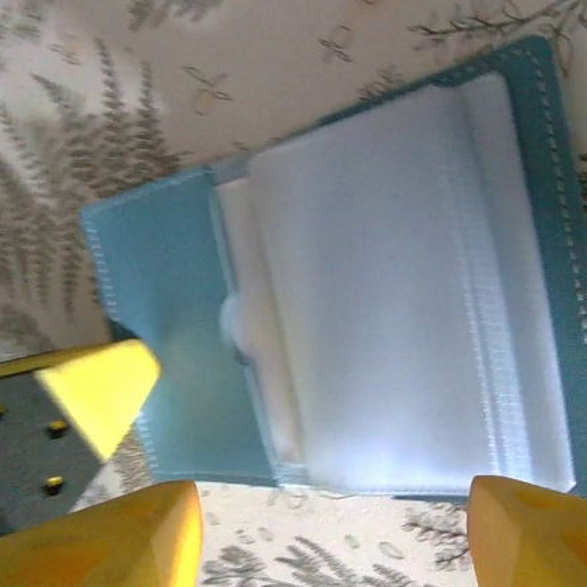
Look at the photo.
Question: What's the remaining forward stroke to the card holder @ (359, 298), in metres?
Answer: 0.056 m

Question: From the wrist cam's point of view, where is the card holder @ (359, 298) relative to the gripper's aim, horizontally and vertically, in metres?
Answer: 0.007 m to the right and 0.015 m up

